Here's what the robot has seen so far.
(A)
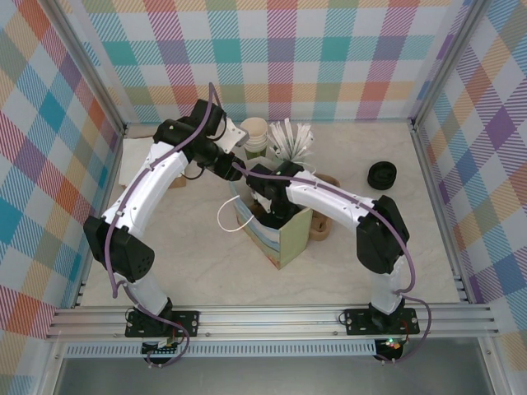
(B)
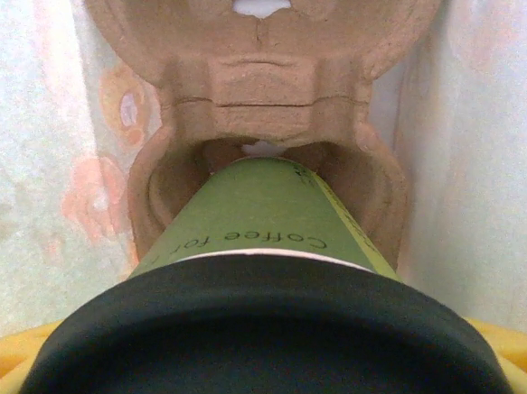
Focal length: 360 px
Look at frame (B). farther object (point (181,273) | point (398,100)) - Point (398,100).
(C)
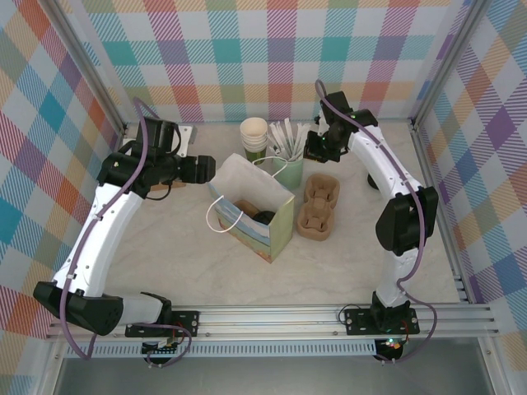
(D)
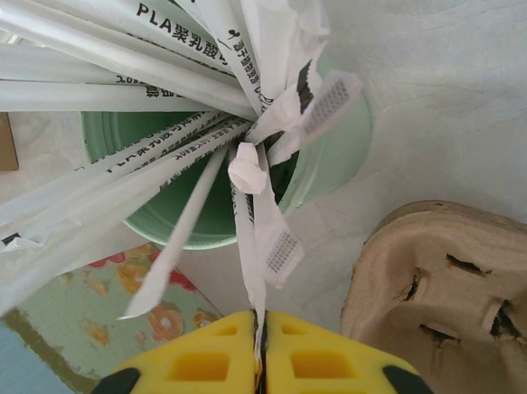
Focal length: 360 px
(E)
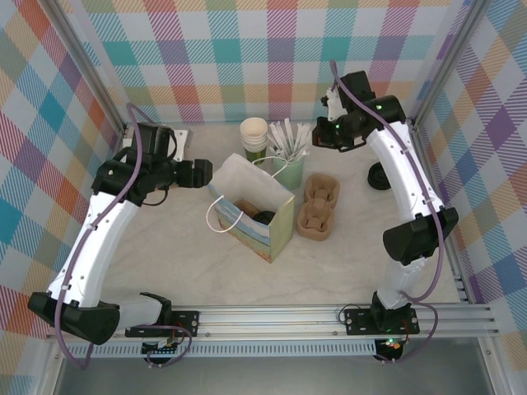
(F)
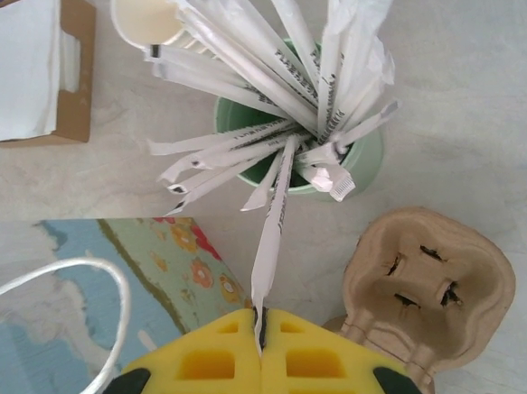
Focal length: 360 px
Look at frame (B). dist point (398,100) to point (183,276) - 132 mm.
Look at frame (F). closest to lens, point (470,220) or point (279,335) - Point (279,335).
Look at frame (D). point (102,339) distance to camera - 238 mm.
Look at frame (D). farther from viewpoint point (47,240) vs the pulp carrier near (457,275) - The pulp carrier near (457,275).
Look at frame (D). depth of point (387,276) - 181 mm.
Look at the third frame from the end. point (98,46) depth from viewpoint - 131 mm.
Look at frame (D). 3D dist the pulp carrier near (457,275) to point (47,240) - 202 mm.
